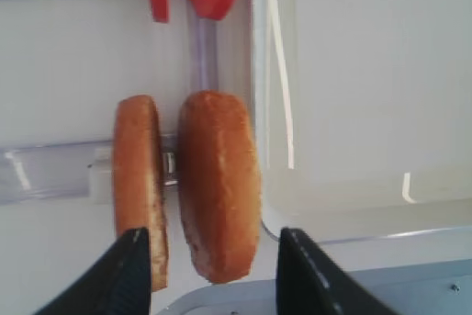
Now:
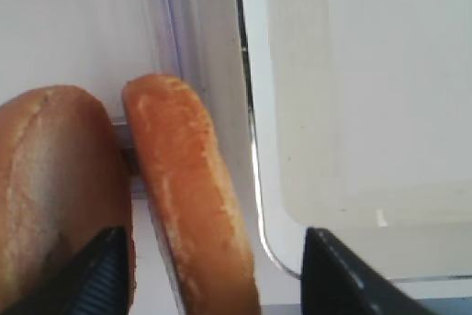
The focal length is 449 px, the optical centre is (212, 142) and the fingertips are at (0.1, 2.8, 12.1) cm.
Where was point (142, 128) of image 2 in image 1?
[207, 109]
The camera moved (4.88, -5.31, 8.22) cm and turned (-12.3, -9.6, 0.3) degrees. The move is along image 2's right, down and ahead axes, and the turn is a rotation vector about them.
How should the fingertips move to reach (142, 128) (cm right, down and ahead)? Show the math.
Match in image 1: (207, 109)
Lens distortion: small
With the camera's turn undone = (207, 109) rotated by (12.3, 9.6, -0.3) degrees = (284, 7)
Shift in x = 284 - 142 = 142 px
Pixels from centre = 284 - 212 = 72 px
Depth = (focal length * move right - pixels from centre * move ahead) / shift = (449 * 4.88 - 72 * 8.22) / 142 = (2191.12 - 591.84) / 142 = 1599.28 / 142 = 11.3 cm
Right of the camera = (x - centre x) * depth / focal length = (142 - 212) * 11.3 / 449 = -1.8 cm
Down from the camera = (y - centre y) * depth / focal length = (128 - 142) * 11.3 / 449 = -0.4 cm
Offset = (right, down, depth) - fingertips = (-1.8, -0.4, 11.3) - (0.1, 2.8, 12.1) = (-1.9, -3.2, -0.8) cm
Would closing now pinch that exact spot? no
